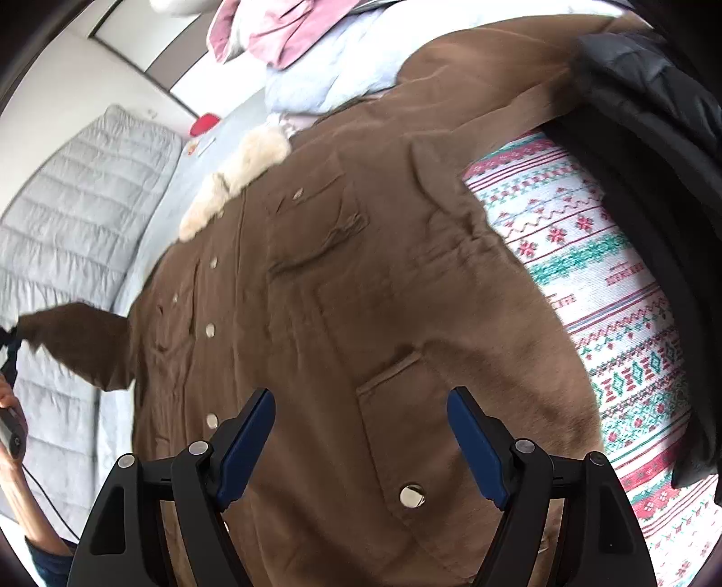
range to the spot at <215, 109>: 1360 mm
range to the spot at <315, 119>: 350 mm
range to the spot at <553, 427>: 113 mm
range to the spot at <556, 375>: 123 mm
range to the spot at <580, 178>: 163 mm
